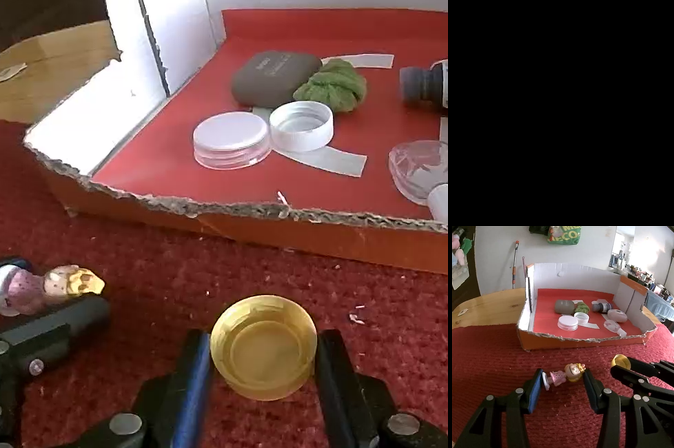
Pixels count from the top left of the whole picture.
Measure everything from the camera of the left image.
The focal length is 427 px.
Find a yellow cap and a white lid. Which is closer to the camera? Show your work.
Yellow cap: at (264, 357), depth ≈ 11.8 cm
White lid: at (232, 140), depth ≈ 20.2 cm
Comparison: 11.8 < 20.2
Closer: yellow cap
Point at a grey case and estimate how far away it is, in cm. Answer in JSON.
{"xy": [275, 78], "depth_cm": 23.3}
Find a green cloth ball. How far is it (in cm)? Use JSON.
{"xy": [333, 84], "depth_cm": 21.6}
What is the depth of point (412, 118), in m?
0.215
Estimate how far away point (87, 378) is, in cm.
14.8
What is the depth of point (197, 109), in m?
0.255
